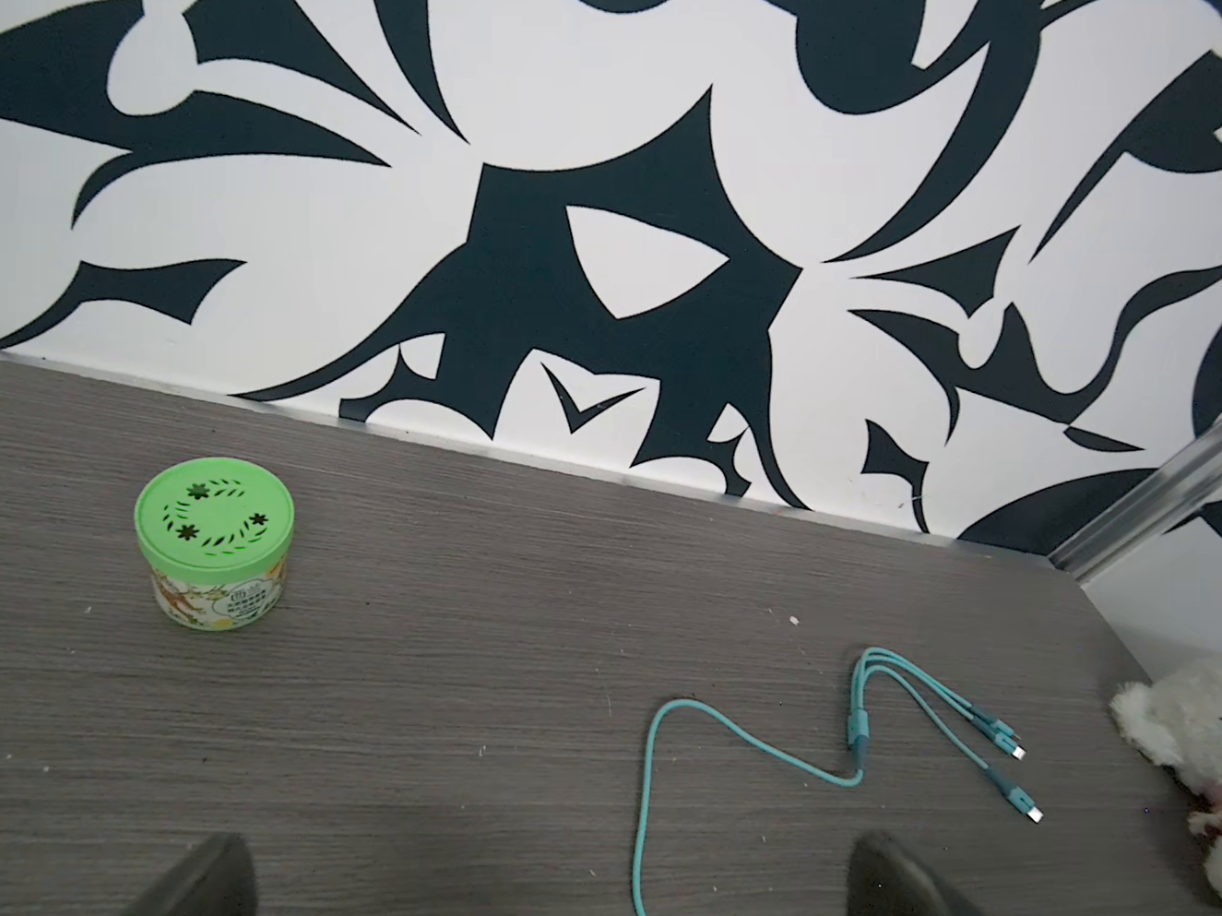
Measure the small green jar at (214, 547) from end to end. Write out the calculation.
Physical size: about 8.1 cm
Edge pixels: (214, 458), (214, 630)
Size in pixels = 630 - 458 = 172 px
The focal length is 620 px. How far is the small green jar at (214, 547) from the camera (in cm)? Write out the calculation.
Distance = focal length * physical size / size in pixels = 620 * 8.1 / 172 = 29.2 cm
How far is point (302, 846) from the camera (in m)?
0.265
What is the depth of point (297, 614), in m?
0.335
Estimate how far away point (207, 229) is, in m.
0.369
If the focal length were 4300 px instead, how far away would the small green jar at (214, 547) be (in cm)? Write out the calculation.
Distance = focal length * physical size / size in pixels = 4300 * 8.1 / 172 = 202.5 cm
